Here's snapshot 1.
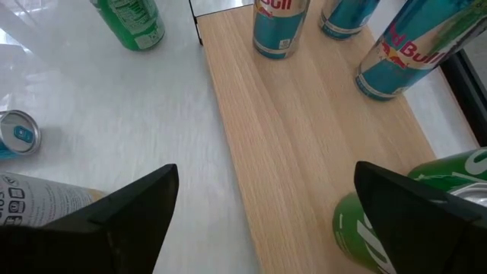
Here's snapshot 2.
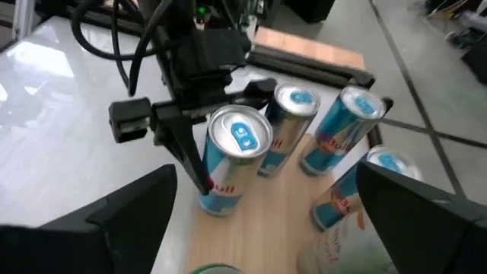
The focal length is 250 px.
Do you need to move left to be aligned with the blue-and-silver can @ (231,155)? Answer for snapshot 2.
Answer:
Yes
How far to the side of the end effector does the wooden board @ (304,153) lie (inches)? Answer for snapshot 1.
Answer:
Right by 2.0in
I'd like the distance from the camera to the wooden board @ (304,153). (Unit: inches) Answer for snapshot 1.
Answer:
Approx. 9.7in
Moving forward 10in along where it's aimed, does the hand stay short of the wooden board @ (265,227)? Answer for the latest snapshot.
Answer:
No
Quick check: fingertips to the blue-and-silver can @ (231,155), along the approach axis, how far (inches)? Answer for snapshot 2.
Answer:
Approx. 3.5in
